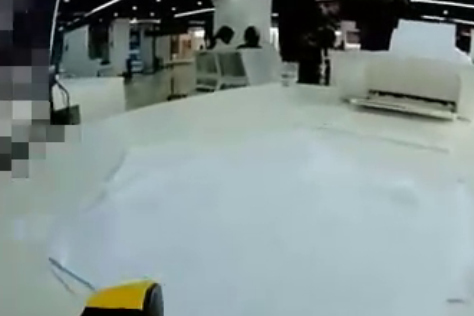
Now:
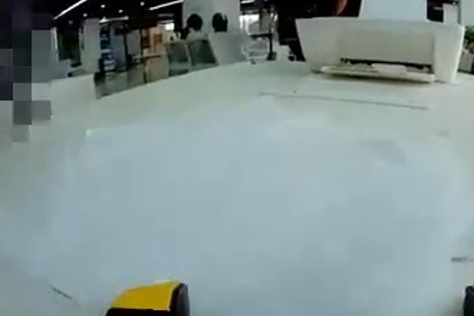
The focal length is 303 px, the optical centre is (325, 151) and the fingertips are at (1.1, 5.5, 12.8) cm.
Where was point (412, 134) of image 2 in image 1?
[431, 174]
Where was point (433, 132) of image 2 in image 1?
[451, 174]
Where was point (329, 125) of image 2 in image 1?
[352, 161]
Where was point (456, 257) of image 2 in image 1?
[452, 299]
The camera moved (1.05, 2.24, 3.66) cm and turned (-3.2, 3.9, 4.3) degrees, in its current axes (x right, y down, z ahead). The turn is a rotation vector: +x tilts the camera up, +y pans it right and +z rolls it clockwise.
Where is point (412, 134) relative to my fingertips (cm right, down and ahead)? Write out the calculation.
In image 1: (431, 174)
Lens distortion: too large to triangulate
Estimated depth ~ 31.9 cm
Right of the camera ~ 9.5 cm
Down from the camera ~ -1.9 cm
Offset = (right, down, depth) - fingertips = (9.5, -1.9, 31.9) - (1.1, 5.5, 12.8) = (8.4, -7.4, 19.1) cm
Between the fingers? no
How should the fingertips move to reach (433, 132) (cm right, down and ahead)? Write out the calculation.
In image 1: (451, 174)
Lens distortion: too large to triangulate
Estimated depth ~ 32.4 cm
Right of the camera ~ 12.1 cm
Down from the camera ~ -2.1 cm
Offset = (right, down, depth) - fingertips = (12.1, -2.1, 32.4) - (1.1, 5.5, 12.8) = (11.0, -7.6, 19.6) cm
Between the fingers? no
